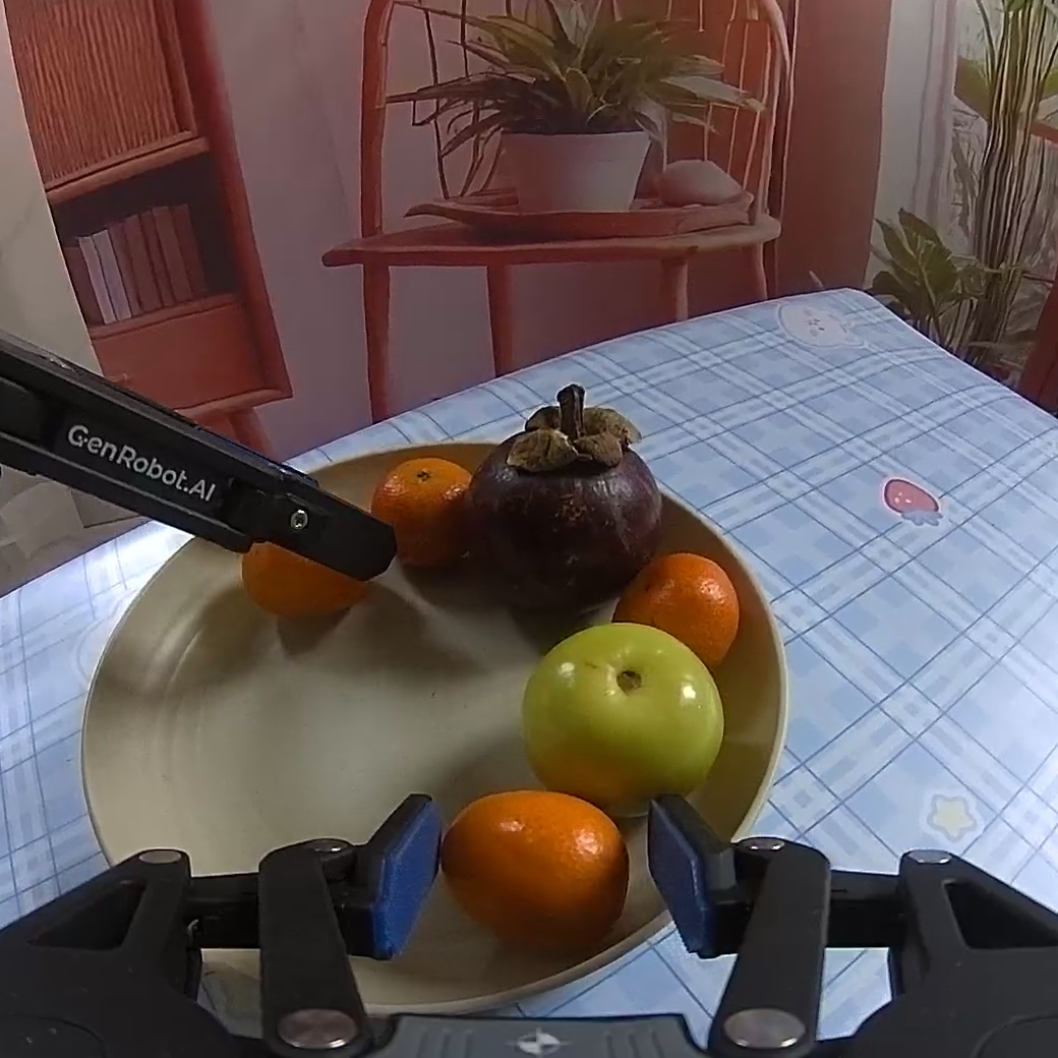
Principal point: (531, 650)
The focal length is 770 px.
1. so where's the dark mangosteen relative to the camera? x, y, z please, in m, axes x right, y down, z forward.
(0.007, -0.027, 0.200)
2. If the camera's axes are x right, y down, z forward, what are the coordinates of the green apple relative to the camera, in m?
(0.017, 0.020, 0.157)
